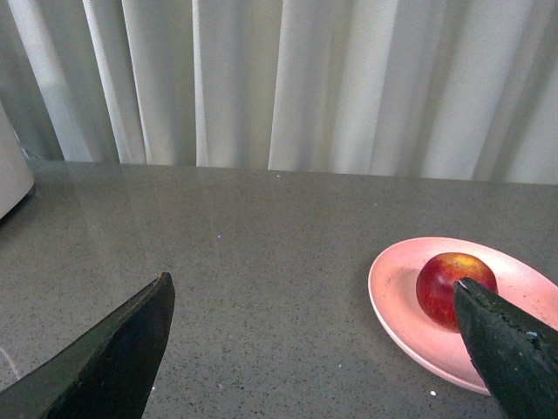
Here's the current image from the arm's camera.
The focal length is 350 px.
1. Measured from the camera, is the point at (104, 252) farther than the point at (233, 75)? (Y/N)
N
2. What is the depth value of the pale curtain near (305, 78)? No need to be exact.
Roughly 0.63 m
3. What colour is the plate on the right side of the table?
The plate is pink.
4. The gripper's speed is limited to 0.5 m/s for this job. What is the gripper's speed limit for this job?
The gripper's speed limit is 0.5 m/s.
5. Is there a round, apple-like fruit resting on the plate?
Yes, there is.
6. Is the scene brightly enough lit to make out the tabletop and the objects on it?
Yes, the lighting is bright enough to see the tabletop and objects clearly.
